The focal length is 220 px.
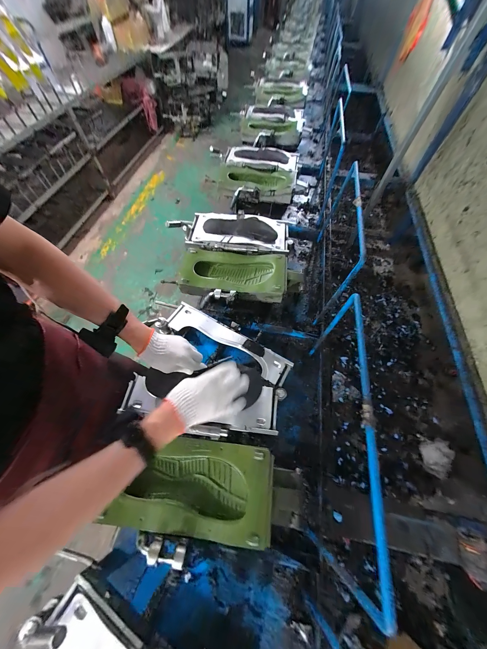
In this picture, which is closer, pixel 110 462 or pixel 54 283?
pixel 110 462

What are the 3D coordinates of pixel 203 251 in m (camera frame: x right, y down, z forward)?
(-0.153, -0.277, 0.827)

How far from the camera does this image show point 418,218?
1450 millimetres

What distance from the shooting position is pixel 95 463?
33.5cm

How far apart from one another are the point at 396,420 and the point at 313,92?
2357 millimetres

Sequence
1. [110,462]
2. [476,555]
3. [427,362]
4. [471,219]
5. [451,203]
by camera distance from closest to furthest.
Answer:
[110,462] → [476,555] → [471,219] → [451,203] → [427,362]

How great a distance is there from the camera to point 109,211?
2.33 metres

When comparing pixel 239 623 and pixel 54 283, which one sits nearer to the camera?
pixel 54 283

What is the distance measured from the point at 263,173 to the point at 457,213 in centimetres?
101.4

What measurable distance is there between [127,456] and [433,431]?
5.971 feet

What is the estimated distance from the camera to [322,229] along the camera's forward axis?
44.18 inches

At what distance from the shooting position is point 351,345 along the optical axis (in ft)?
5.27

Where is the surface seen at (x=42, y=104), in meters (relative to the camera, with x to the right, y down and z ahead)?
(-1.586, -1.735, 1.719)

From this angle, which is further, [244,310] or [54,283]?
[244,310]

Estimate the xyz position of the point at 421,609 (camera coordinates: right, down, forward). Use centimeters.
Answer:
(84.6, 135.8, 103.8)

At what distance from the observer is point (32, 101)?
5.555 feet

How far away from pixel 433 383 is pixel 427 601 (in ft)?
3.72

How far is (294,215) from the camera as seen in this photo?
1.23m

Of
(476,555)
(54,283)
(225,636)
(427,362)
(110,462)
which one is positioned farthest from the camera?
(427,362)

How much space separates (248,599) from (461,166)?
1.89 metres

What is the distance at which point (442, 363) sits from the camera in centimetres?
160.7

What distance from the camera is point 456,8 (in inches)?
43.52

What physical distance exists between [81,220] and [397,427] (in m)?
3.18
